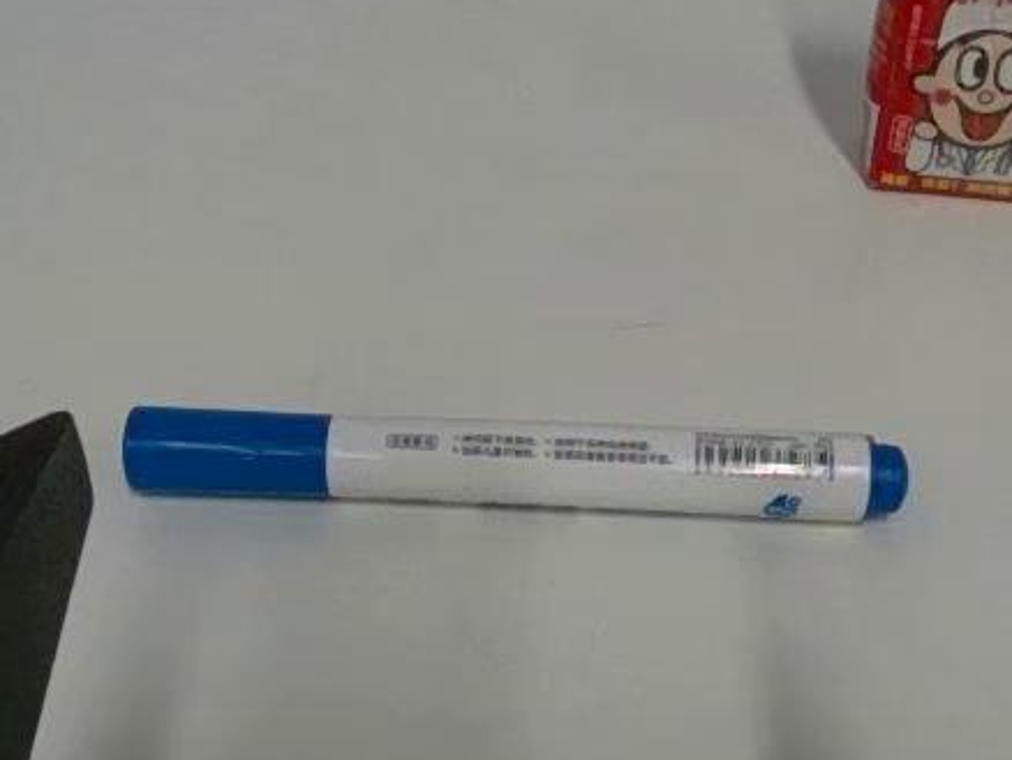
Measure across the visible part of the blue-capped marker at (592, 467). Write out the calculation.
Physical span ~ 14.3 cm
Endpoints: (123, 446), (905, 481)
Span in pixels = sqrt((905 - 123)**2 + (481 - 446)**2) = 783 px
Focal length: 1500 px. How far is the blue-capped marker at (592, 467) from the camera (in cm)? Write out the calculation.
Distance = focal length * physical span / span in pixels = 1500 * 14.3 / 783 = 27.4 cm
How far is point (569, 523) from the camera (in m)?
0.278
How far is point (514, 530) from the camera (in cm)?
27.6
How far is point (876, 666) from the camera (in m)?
0.253
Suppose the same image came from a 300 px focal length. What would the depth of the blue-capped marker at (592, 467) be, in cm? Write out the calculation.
Distance = focal length * physical span / span in pixels = 300 * 14.3 / 783 = 5.5 cm
